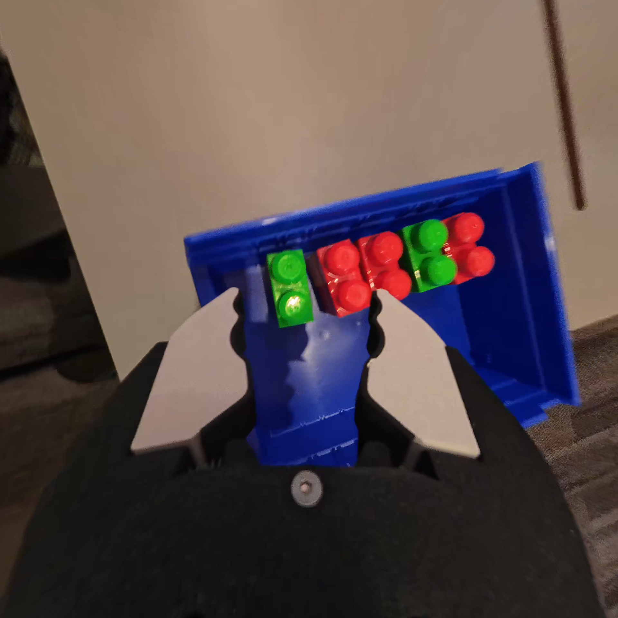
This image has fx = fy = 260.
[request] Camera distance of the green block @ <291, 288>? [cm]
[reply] 21.3 cm.
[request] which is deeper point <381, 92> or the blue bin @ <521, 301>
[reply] Point <381, 92>.
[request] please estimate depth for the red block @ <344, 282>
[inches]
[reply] 8.6 in.
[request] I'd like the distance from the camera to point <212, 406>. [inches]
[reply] 2.7 in.
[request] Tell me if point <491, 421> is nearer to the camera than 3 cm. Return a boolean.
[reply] False
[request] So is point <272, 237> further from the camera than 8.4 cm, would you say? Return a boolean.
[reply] True
